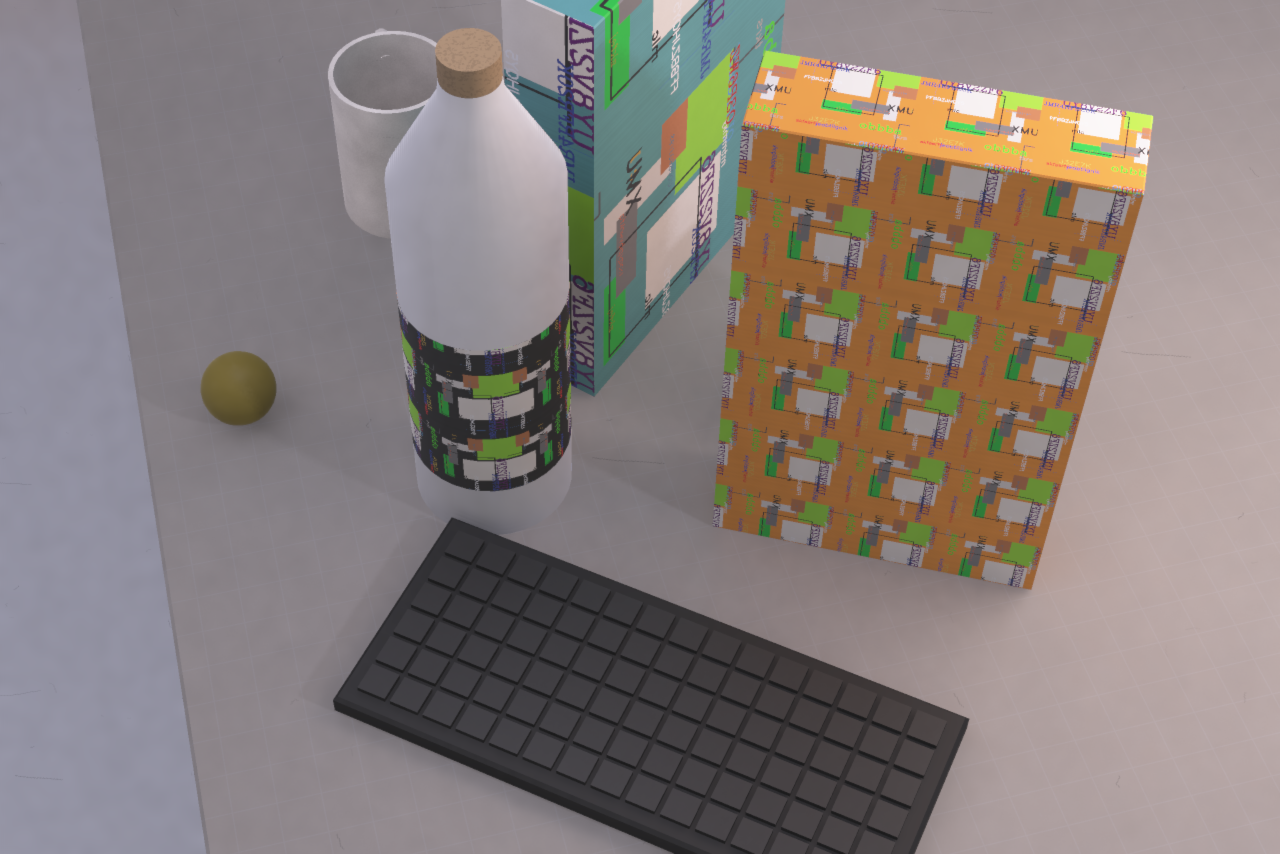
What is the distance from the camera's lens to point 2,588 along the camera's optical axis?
217.2 centimetres

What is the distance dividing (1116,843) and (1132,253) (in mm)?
415

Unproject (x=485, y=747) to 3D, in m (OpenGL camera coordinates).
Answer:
(-0.078, -0.162, -1.050)

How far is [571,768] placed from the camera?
40.93 inches

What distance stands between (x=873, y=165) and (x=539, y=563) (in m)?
0.32

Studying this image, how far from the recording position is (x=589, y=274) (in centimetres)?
113.6

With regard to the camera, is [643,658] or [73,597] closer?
[643,658]

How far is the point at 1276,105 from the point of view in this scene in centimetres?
138.6

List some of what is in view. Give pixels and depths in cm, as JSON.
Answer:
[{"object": "keyboard", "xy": [646, 710], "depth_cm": 106.2}, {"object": "bottle", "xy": [483, 295], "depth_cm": 100.0}]

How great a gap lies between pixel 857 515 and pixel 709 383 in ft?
0.49

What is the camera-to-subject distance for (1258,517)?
1.17 meters

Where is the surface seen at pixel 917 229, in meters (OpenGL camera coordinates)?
(0.127, 0.090, -0.947)

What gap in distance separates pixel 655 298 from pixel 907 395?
24.0 centimetres

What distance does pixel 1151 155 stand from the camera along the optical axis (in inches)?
53.28

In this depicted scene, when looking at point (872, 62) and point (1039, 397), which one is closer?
point (1039, 397)

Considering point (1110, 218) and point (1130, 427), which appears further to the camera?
point (1130, 427)

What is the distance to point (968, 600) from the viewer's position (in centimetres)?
112.9

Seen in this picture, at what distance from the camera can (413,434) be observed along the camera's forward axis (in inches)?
44.46
